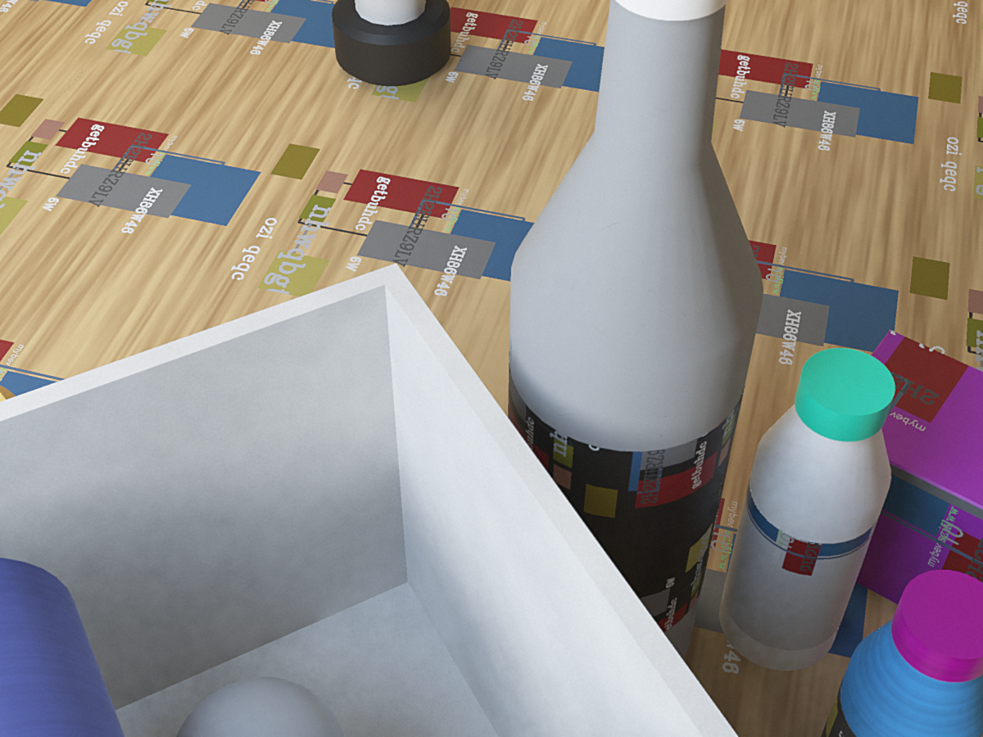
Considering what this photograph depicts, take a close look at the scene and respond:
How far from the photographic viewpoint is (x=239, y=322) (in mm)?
407

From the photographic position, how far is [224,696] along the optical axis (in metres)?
0.409

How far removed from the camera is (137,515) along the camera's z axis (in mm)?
434

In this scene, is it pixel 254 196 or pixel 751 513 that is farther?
pixel 254 196

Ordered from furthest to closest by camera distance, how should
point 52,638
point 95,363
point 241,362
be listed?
point 95,363 → point 241,362 → point 52,638

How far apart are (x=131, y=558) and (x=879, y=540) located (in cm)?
28.4

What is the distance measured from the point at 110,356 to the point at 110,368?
248mm

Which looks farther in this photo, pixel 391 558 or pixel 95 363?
pixel 95 363

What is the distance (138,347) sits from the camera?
0.636m

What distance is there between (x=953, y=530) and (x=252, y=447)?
0.259 m

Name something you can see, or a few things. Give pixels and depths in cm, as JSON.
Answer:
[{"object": "bottle", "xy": [809, 513], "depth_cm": 44.5}]

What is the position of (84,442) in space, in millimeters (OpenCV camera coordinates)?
(-124, 23, 401)

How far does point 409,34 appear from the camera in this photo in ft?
2.496

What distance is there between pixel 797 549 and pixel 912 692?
82 mm

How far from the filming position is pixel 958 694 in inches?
15.12

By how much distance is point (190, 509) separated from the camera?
0.445 metres

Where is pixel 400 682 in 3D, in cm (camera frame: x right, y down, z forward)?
(-3.5, 12.1, 50.9)

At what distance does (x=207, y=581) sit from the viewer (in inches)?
18.72
